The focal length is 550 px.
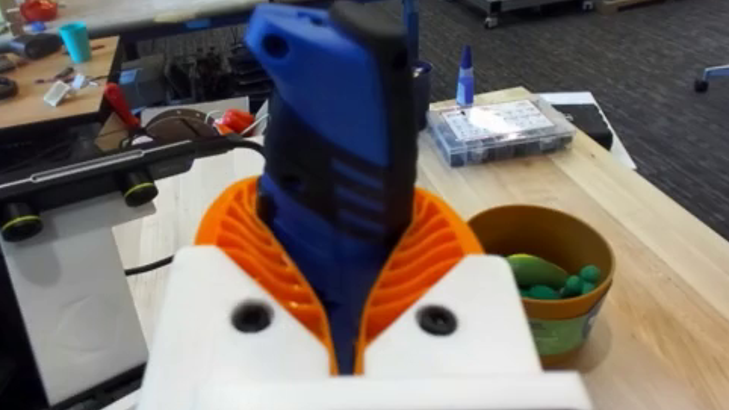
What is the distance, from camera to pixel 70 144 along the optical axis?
1106mm

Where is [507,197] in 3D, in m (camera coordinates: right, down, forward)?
(0.187, -0.011, 0.744)

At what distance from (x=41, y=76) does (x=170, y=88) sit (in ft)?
3.425

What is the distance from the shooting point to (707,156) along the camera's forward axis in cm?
217.5

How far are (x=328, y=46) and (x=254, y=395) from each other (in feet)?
0.286

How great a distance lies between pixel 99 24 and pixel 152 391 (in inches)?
66.62

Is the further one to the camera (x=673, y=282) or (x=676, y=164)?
(x=676, y=164)

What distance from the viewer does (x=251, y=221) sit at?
0.170 meters

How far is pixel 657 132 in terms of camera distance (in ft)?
7.645

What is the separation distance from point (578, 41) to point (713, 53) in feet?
2.131

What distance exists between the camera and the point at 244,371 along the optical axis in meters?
0.123

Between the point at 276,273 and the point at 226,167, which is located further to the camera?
the point at 226,167

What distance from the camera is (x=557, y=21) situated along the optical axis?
348.6cm

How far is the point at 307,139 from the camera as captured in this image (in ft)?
0.527

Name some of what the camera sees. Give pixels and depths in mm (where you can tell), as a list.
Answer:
- bucket (549, 270): 523 mm
- clear compartment box (502, 133)

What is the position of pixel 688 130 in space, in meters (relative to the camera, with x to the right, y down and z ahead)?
(1.316, -0.306, 2.325)

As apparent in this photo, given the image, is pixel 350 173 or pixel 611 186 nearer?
pixel 350 173

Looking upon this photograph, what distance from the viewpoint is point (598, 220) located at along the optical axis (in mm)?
696
